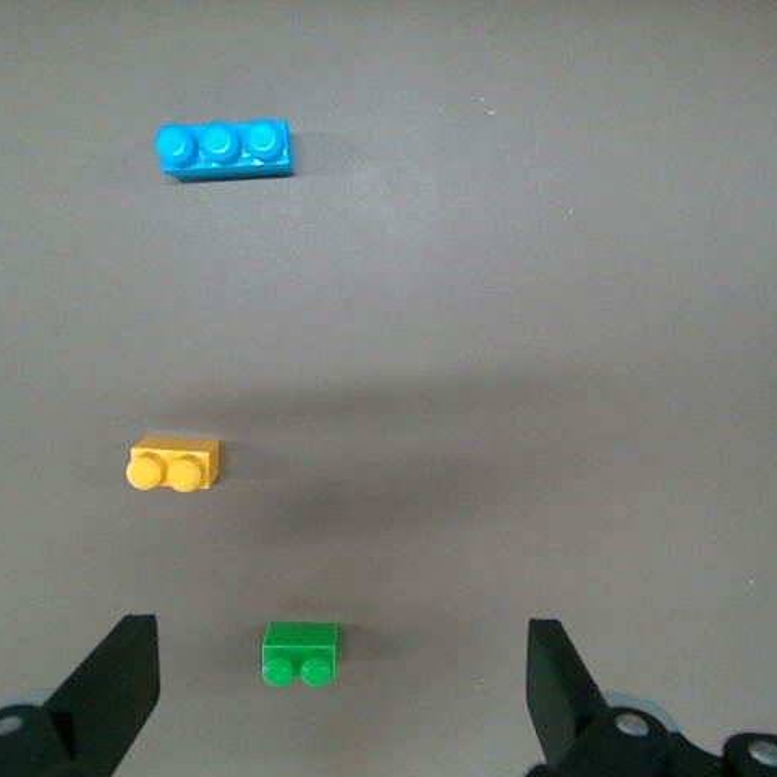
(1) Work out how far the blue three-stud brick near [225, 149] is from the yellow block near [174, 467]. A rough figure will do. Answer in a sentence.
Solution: The blue three-stud brick near [225, 149] and the yellow block are 24 centimetres apart.
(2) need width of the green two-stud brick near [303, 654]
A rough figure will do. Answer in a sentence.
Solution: The real width of the green two-stud brick near [303, 654] is roughly 6 centimetres.
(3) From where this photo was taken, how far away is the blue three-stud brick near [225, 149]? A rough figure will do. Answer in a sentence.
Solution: In camera coordinates, the blue three-stud brick near [225, 149] has a depth of 45 centimetres.
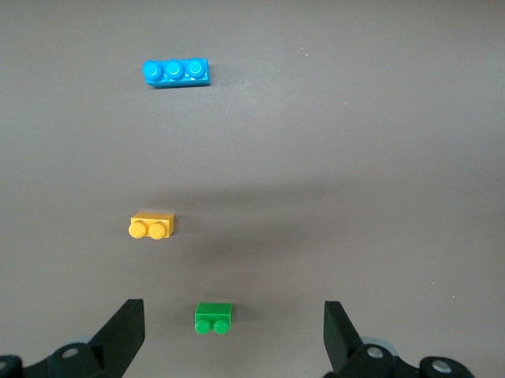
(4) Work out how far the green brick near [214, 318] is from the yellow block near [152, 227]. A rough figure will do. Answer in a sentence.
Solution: The green brick near [214, 318] and the yellow block are 20 centimetres apart.
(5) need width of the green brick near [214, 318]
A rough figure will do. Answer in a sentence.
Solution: The real width of the green brick near [214, 318] is roughly 6 centimetres.
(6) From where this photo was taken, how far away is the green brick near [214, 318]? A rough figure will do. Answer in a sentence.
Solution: In camera coordinates, the green brick near [214, 318] has a depth of 53 centimetres.
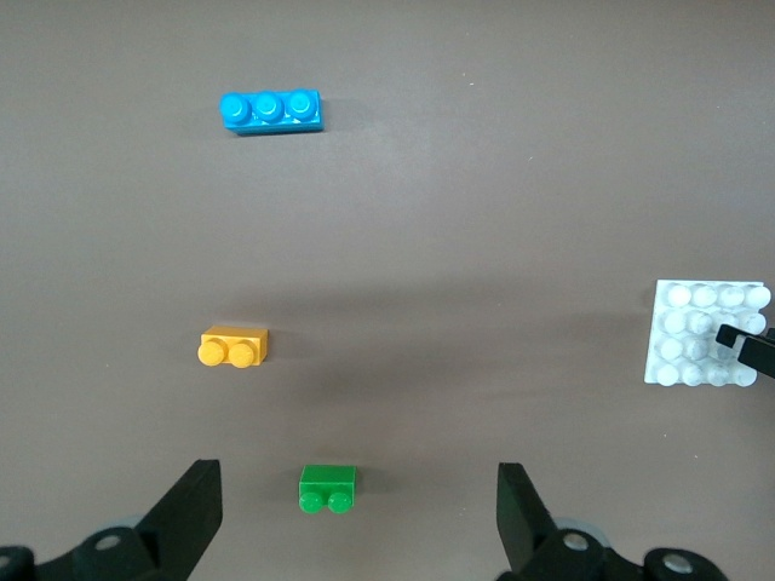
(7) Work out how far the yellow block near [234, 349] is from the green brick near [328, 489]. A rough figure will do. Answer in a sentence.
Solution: The yellow block and the green brick are 20 centimetres apart.
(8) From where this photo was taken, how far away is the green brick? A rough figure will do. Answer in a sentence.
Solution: In camera coordinates, the green brick has a depth of 53 centimetres.
